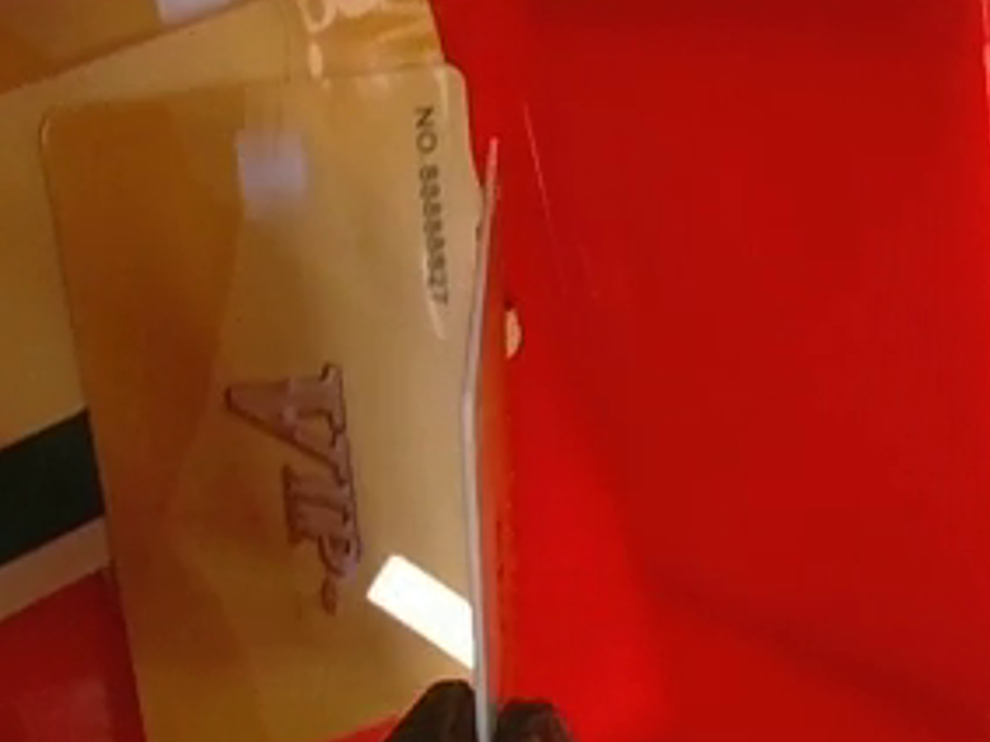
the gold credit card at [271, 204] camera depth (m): 0.180
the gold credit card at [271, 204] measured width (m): 0.049
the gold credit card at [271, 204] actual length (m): 0.084
